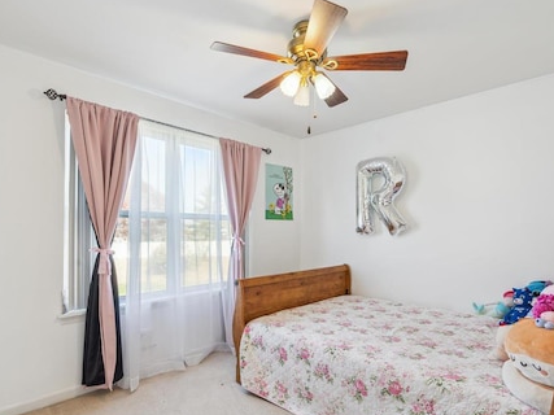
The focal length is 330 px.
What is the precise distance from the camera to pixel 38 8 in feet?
5.89

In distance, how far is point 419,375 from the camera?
1.57m

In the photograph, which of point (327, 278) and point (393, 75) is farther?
point (327, 278)

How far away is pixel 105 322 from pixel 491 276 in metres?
2.93

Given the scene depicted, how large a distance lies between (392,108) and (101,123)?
7.90 feet

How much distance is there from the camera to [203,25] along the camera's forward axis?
189 centimetres

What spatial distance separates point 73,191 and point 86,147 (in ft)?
1.07

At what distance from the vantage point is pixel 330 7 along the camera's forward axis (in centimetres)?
140

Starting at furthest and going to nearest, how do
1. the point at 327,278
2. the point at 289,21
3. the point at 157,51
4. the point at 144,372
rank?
the point at 327,278, the point at 144,372, the point at 157,51, the point at 289,21

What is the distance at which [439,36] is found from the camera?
1980 millimetres

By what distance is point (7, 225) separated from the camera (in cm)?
209

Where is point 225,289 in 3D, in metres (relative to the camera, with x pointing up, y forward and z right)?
(-0.80, 3.14, -0.49)

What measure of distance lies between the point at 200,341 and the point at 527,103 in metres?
3.30

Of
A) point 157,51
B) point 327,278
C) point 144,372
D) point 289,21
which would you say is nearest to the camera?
point 289,21

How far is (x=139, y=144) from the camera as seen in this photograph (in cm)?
267

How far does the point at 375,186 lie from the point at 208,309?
2018 mm

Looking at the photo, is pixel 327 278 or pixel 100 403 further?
pixel 327 278

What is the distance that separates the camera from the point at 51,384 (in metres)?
2.18

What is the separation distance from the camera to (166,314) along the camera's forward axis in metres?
2.76

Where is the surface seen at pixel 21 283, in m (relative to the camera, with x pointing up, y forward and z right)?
(-0.49, 2.12, -1.63)

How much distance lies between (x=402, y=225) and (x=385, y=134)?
0.92 meters

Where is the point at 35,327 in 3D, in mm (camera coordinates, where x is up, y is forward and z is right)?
(-794, 2151, -1577)
